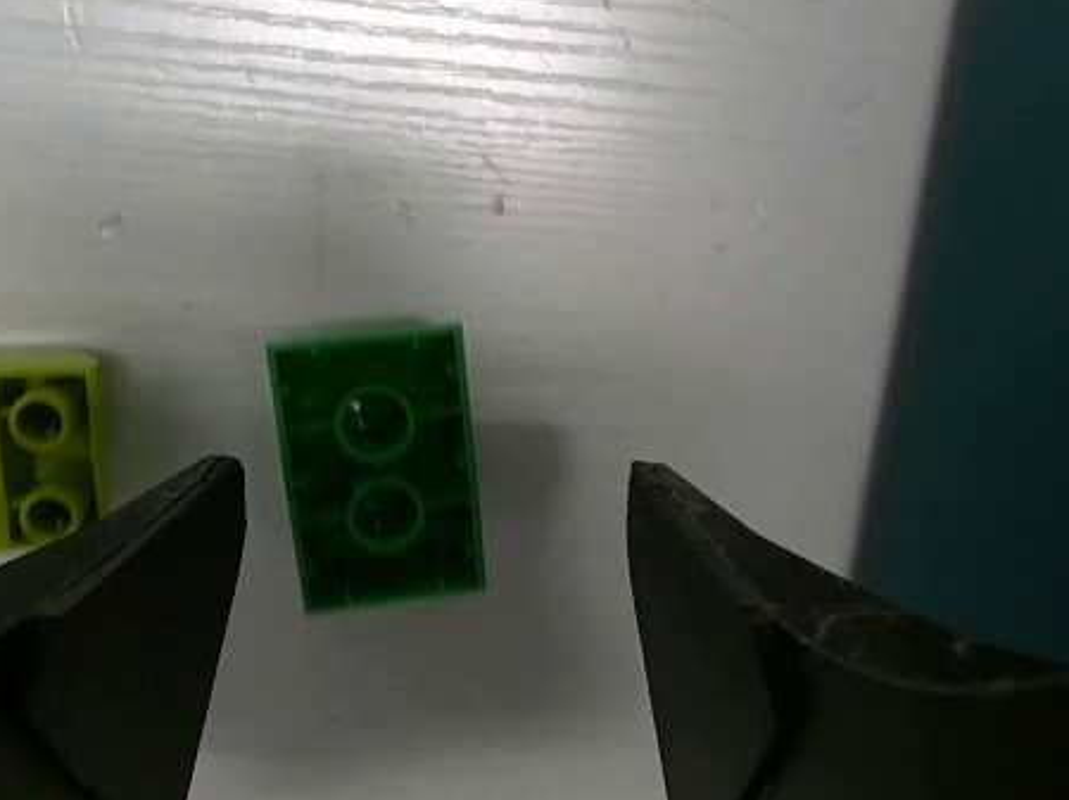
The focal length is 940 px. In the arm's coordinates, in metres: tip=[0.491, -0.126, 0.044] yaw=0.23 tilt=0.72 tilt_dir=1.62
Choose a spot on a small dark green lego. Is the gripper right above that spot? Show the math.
Small dark green lego: pixel (374, 414)
Going straight down, the gripper lands at: (425, 468)
Gap right in the picture: about -0.009 m
Gap up in the picture: about 0.009 m
Picture right, in the arm's axes = (cos(yaw), sin(yaw)) = (cos(0.23), sin(0.23)) = (0.974, 0.228)
Picture up, in the arm's axes = (-sin(yaw), cos(yaw)) = (-0.228, 0.974)
Move = gap right * picture right + gap up * picture up = -0.009 * (0.974, 0.228) + 0.009 * (-0.228, 0.974) = (-0.011, 0.007) m
Target = tip + move = (0.491, -0.126) + (-0.011, 0.007) = (0.480, -0.119) m
Distance to move = sqrt((-0.011)^2 + 0.007^2) = 0.013 m
Lined up (within 0.02 m)? 0.013 < 0.02, so yes
